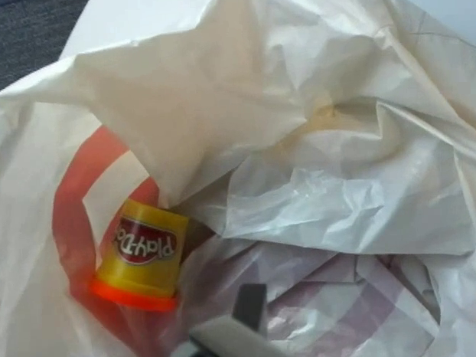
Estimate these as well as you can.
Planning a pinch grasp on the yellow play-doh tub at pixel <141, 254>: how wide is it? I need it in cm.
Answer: ~4.4 cm
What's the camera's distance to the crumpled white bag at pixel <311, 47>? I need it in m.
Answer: ~0.268 m
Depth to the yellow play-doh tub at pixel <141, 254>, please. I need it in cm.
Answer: ~31.4 cm
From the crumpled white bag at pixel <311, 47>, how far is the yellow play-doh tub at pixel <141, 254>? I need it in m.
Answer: ~0.146 m
